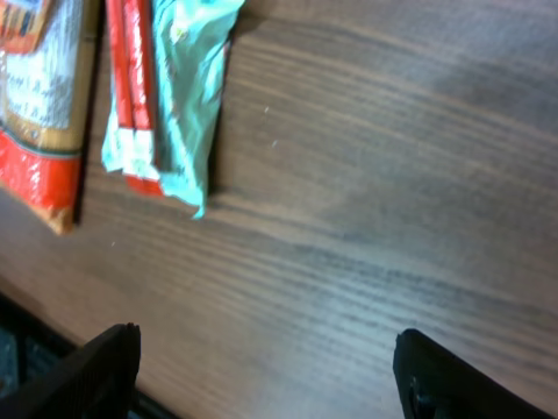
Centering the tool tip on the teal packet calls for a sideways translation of 3.3 cm to the left.
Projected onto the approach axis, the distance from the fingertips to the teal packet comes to 11.1 cm.
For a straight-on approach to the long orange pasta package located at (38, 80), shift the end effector 13.7 cm to the left and 4.8 cm up.
